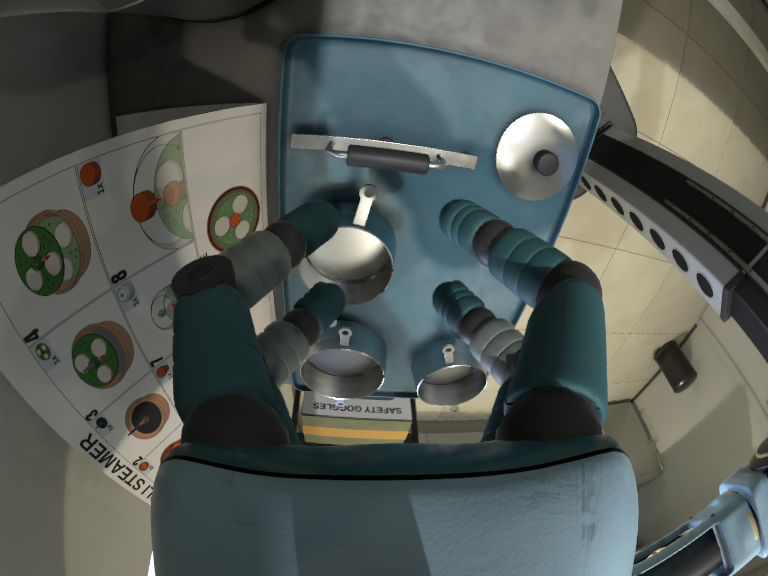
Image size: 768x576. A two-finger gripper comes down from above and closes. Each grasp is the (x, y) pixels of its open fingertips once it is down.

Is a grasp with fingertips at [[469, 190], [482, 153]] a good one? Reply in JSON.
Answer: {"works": false, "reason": "slips"}

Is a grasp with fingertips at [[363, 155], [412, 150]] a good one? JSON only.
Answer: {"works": false, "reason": "too_narrow"}

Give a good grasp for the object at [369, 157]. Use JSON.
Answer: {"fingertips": [[383, 173], [390, 131]]}

